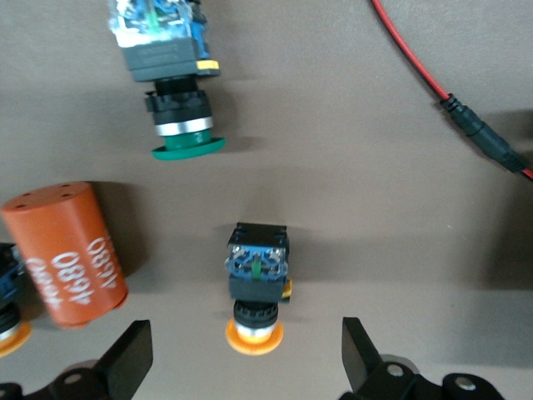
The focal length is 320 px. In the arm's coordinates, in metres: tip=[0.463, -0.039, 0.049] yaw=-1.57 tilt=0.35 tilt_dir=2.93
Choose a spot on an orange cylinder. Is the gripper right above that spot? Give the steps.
Orange cylinder: at (56, 225)
Going straight down, the gripper lands at: (255, 287)
Error right in the picture ≈ -0.107 m
Error up in the picture ≈ 0.043 m
Picture right, in the arm's axes = (cos(yaw), sin(yaw)) = (cos(-1.57), sin(-1.57)) = (0.001, -1.000)
Picture up, in the arm's axes = (-sin(yaw), cos(yaw)) = (1.000, 0.001)
Move = error right × picture right + error up × picture up = -0.107 × (0.001, -1.000) + 0.043 × (1.000, 0.001) = (0.043, 0.107) m
Goal = tip + move = (0.463, -0.039) + (0.043, 0.107) = (0.506, 0.068) m
Distance to move = √(0.043² + 0.107²) = 0.115 m
Lined up (within 0.02 m)? 0.115 ≥ 0.02, so no
